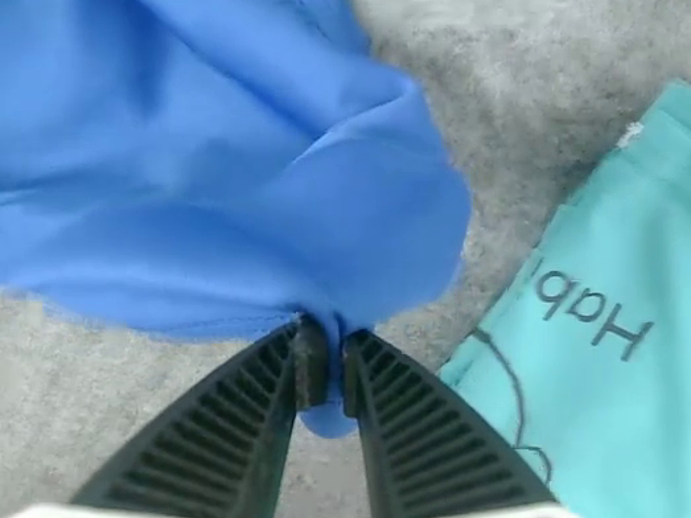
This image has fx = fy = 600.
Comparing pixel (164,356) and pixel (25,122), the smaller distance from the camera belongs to pixel (25,122).
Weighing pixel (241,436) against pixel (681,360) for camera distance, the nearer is pixel (241,436).
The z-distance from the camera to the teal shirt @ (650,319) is 9 inches.
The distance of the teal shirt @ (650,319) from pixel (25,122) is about 9 inches.
